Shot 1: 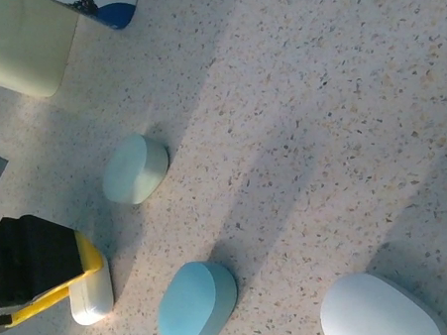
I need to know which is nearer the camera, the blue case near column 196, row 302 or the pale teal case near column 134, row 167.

blue case

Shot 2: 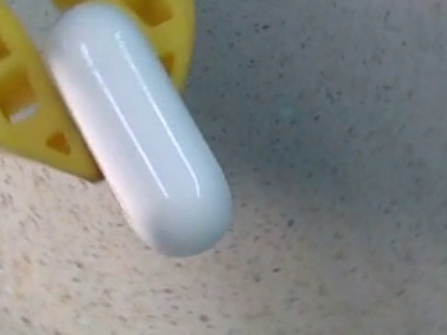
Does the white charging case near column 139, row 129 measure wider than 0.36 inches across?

Yes

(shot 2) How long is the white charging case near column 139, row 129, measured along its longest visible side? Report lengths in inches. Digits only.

2.3

